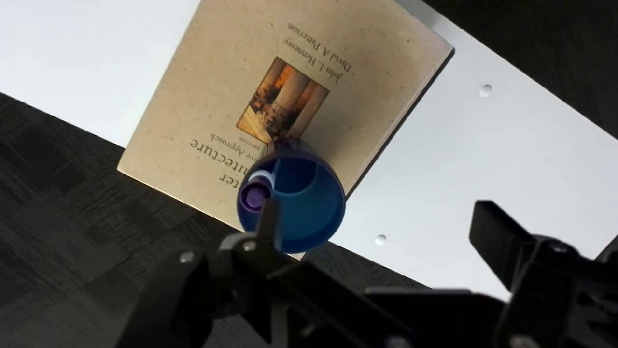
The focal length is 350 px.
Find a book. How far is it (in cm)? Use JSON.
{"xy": [314, 70], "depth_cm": 29.2}
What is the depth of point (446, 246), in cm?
48.4
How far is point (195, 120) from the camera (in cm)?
29.8
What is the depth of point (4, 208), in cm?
104.1
